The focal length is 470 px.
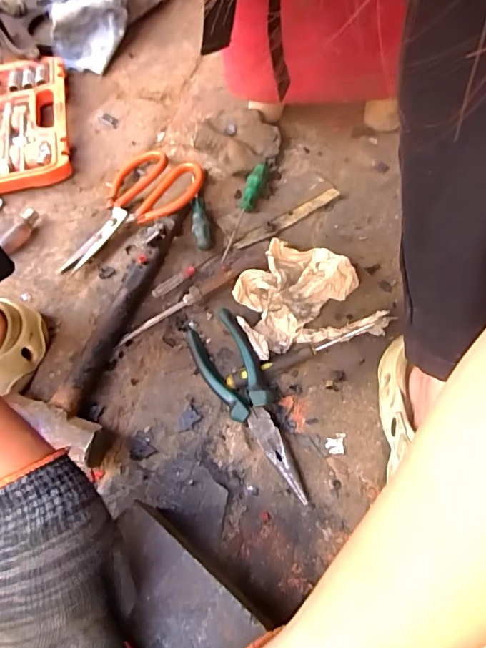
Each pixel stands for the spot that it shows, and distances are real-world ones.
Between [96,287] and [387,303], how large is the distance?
31.0 centimetres

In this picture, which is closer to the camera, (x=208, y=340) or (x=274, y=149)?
(x=208, y=340)

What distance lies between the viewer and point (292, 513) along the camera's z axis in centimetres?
39.1

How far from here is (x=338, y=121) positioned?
613mm

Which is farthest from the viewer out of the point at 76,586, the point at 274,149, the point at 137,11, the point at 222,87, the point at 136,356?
the point at 137,11

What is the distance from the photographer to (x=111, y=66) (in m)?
0.719

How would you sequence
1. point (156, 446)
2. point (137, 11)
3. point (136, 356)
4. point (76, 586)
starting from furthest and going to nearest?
point (137, 11)
point (136, 356)
point (156, 446)
point (76, 586)

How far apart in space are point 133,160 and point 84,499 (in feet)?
1.505

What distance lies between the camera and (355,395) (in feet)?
1.427

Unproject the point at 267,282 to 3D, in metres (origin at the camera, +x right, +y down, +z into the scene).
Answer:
(0.025, -0.041, 0.471)

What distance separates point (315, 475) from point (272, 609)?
0.349 feet

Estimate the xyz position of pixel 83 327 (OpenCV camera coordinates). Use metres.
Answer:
(-0.166, 0.003, 0.491)

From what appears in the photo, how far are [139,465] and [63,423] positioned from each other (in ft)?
0.246

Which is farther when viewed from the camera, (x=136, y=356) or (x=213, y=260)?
(x=213, y=260)

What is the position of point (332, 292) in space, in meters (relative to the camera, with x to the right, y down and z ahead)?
(0.091, -0.032, 0.476)

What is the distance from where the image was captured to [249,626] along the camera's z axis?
0.301 meters

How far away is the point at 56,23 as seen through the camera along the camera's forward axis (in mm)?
678

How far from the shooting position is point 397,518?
0.164 m

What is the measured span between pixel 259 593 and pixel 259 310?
0.254m

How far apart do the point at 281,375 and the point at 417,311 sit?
0.639 feet

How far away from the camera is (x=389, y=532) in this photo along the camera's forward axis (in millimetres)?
164

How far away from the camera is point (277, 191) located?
56.6 cm
